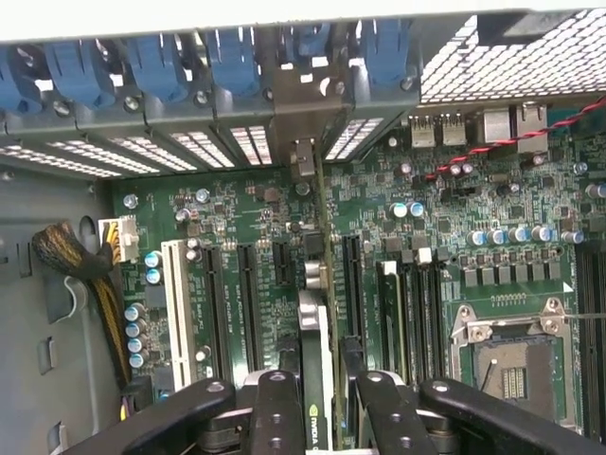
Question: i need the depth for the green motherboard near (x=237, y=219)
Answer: Around 8.7 inches

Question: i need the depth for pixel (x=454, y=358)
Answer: Around 8.9 inches

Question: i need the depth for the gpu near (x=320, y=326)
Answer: Around 5.8 inches

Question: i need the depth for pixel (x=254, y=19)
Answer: Around 2.7 inches

